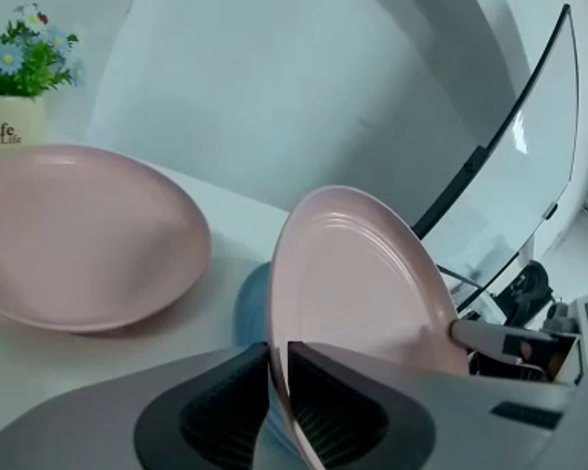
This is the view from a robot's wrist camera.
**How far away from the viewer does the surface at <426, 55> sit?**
55.3 centimeters

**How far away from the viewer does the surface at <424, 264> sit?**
22.8 centimeters

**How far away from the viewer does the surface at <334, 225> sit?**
18.7 centimeters

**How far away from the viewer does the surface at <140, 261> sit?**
20.0 centimeters

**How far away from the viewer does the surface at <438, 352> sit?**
19.4 centimeters

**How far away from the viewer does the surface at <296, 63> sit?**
47.6 centimeters

